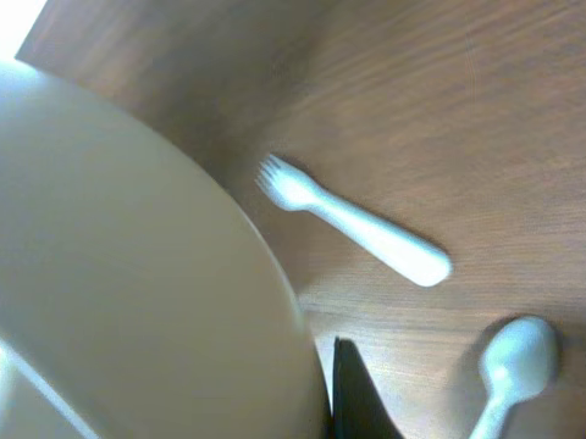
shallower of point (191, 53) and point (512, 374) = point (512, 374)
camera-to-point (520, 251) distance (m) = 0.21
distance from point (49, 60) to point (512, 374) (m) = 0.64
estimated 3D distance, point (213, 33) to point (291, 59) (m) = 0.09
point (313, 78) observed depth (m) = 0.26
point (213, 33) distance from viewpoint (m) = 0.32
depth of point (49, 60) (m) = 0.54
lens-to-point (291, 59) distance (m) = 0.27
